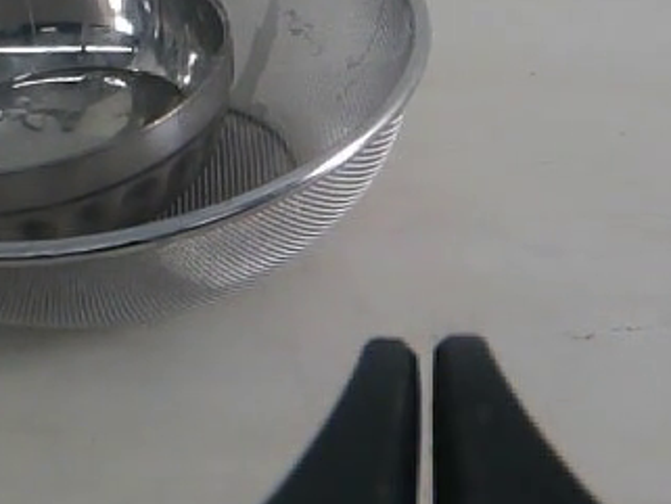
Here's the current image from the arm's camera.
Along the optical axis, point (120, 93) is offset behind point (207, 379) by 6.6cm.
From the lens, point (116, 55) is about 41.7cm away.
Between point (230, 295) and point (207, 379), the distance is 3.7cm.
